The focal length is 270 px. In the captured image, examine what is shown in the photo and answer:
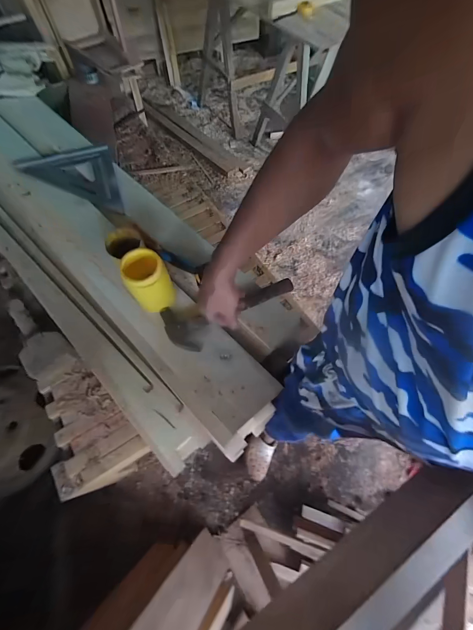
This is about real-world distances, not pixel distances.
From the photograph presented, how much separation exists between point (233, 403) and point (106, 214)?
0.658 meters

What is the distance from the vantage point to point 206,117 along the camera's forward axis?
2136 mm

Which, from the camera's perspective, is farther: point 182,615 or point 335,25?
point 335,25

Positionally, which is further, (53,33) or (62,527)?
(53,33)

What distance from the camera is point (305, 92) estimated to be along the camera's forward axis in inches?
58.95

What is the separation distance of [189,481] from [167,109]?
2552mm

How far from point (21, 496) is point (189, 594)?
34.21 inches

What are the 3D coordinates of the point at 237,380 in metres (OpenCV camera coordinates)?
(0.002, 0.146, 0.602)

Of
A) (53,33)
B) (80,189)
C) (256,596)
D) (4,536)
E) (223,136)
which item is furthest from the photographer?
(223,136)

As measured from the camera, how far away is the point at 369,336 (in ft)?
0.964

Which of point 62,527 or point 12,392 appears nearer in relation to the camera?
point 12,392

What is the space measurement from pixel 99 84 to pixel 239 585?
7.720 ft

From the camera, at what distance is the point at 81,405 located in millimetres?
822

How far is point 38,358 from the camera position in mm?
793

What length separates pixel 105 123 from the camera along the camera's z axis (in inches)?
61.01

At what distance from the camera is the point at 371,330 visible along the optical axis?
289mm

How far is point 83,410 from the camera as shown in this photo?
2.676 feet

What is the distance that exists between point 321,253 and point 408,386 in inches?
59.06

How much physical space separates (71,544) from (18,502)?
11.91 inches

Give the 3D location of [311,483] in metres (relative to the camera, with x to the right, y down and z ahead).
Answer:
(0.315, 0.713, 1.138)

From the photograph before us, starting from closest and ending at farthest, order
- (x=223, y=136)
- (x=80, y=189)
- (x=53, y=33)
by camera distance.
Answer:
(x=80, y=189), (x=53, y=33), (x=223, y=136)

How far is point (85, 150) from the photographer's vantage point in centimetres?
89.1

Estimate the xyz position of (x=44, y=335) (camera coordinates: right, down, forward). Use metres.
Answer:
(-0.605, 0.066, 0.852)
